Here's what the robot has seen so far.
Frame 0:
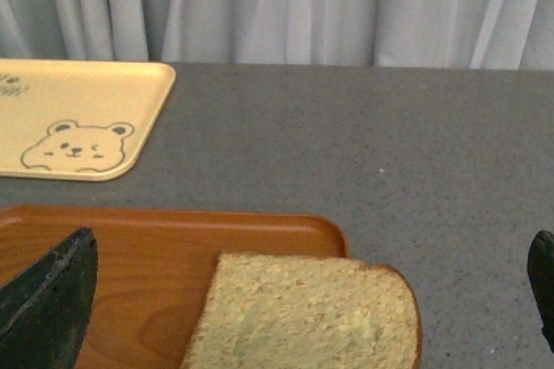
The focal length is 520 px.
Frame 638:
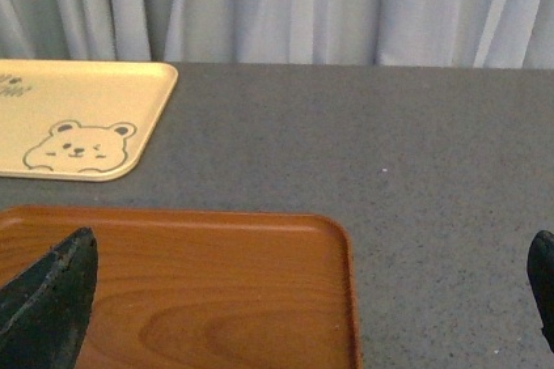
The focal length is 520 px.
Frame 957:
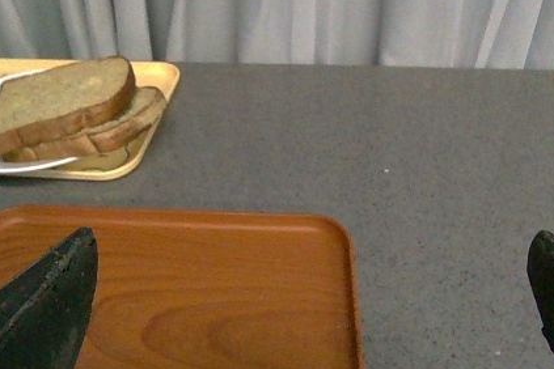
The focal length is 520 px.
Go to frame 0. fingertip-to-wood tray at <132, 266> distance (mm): 341
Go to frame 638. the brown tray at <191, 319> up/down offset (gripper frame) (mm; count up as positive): -229
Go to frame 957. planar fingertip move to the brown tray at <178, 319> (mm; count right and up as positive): [-73, -229]
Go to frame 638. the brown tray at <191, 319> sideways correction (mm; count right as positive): -63
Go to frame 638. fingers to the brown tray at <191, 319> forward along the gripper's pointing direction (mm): 172
